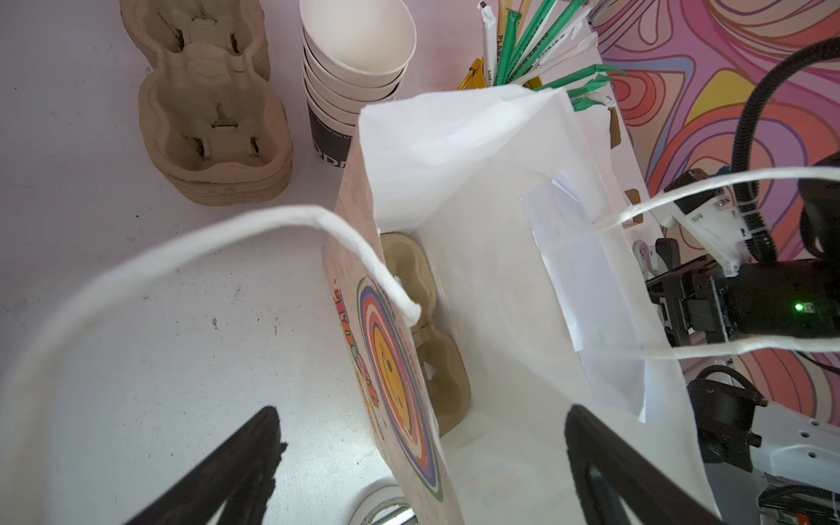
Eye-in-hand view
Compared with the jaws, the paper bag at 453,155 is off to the right.
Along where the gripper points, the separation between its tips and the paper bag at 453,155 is 13 cm.
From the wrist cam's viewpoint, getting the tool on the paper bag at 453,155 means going up.
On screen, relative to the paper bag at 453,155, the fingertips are lower.
